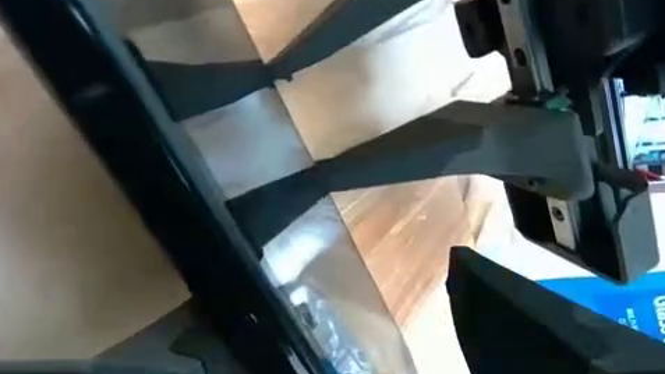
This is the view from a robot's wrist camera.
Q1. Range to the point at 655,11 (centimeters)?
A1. Around 12.0 cm

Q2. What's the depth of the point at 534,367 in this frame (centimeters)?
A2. Around 6.9 cm

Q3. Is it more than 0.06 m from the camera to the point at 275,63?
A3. Yes

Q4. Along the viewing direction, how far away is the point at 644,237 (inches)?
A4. Around 5.7 in

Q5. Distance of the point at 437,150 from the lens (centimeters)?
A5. Around 12.9 cm

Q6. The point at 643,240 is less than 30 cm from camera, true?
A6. Yes

